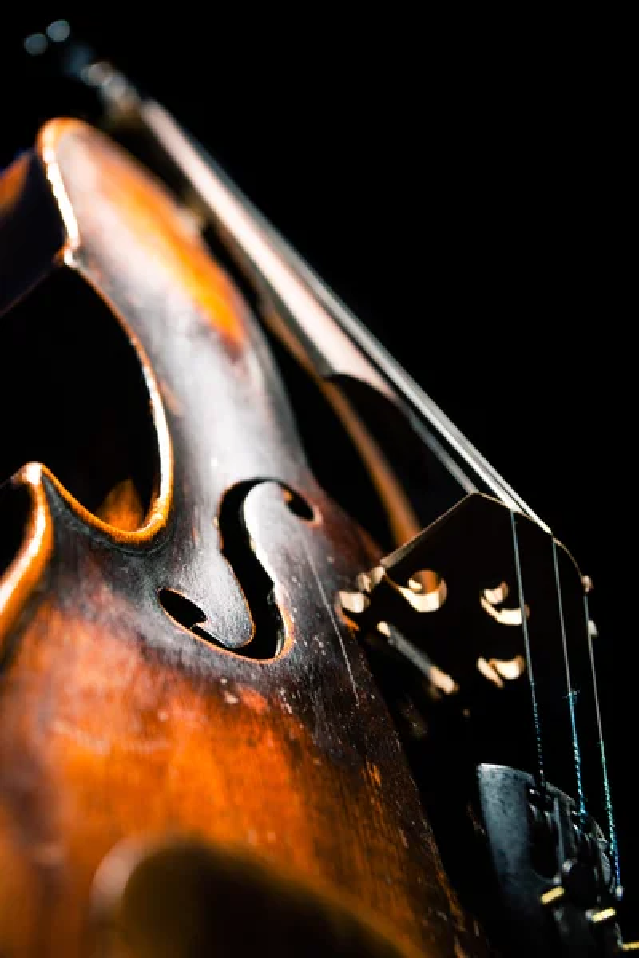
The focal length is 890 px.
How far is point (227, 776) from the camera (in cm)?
14.1
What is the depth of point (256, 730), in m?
0.151
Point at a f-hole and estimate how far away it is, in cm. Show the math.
Location: (245, 577)
Endpoints: (227, 650), (262, 479)
Apparent span = √((262 − 227)² + (650 − 479)²) = 175 px
Actual span ≈ 3.8 cm
Distance from the camera = focal length × actual span / apparent span = 890 × 3.8 / 175 = 19.3 cm
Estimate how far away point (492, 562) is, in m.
0.210
